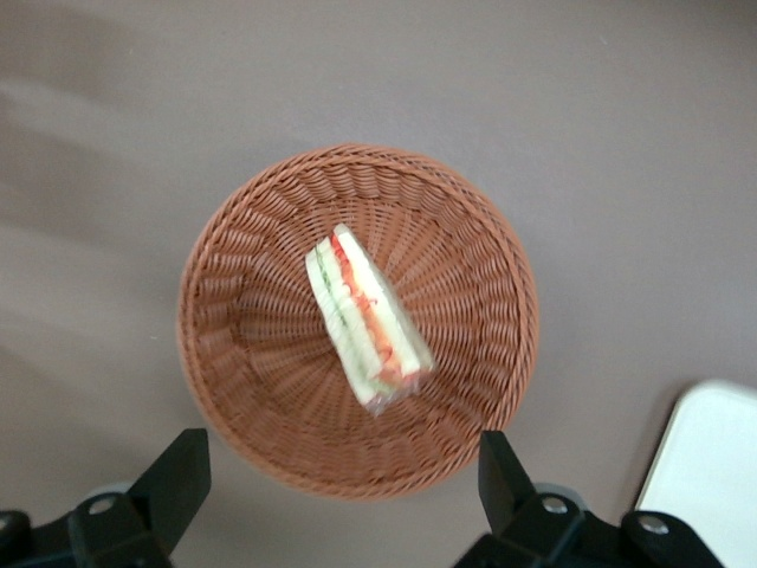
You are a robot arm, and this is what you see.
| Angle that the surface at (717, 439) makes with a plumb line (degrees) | 90 |
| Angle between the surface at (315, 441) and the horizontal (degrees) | 56 |
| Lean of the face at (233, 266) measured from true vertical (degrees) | 28 |
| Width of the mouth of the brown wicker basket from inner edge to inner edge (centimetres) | 27.5 |
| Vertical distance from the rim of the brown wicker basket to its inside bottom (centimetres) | 4.4 |
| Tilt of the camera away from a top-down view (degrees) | 6 |
